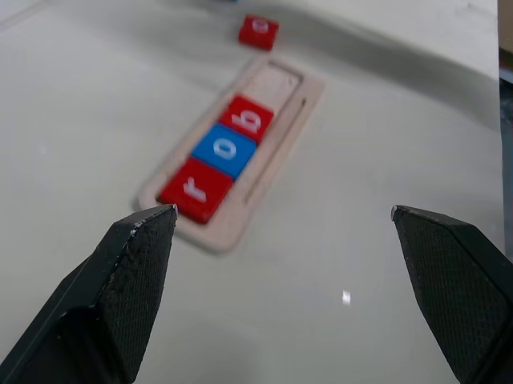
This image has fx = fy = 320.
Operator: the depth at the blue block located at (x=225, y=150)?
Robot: 19.7 centimetres, roughly.
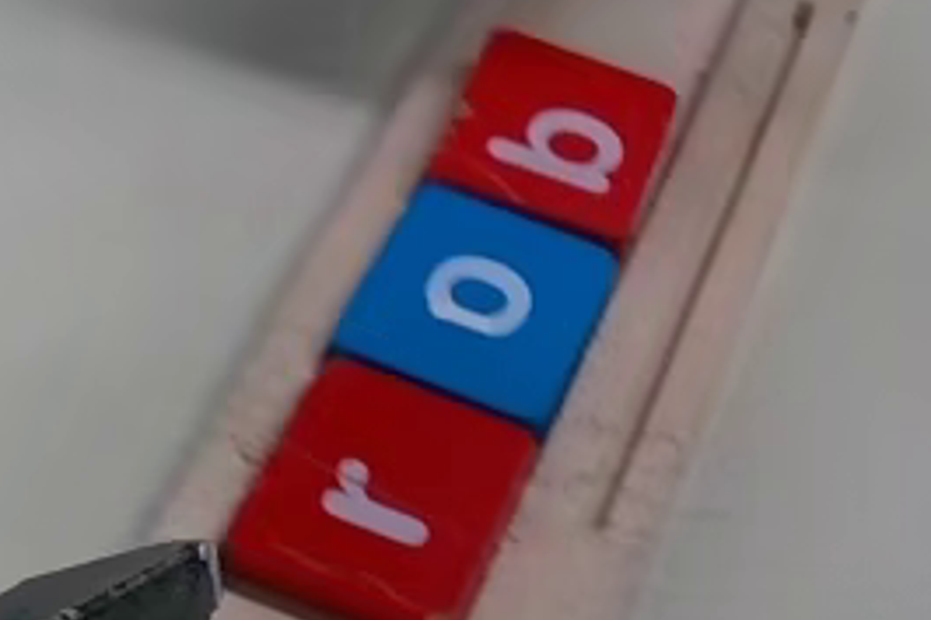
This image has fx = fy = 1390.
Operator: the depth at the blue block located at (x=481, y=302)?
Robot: 19.3 centimetres, roughly.
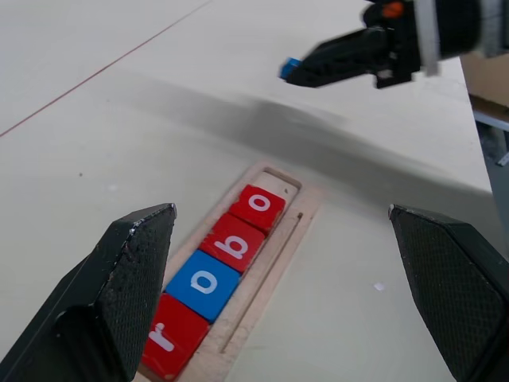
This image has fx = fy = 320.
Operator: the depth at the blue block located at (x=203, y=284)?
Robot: 17.2 centimetres, roughly.
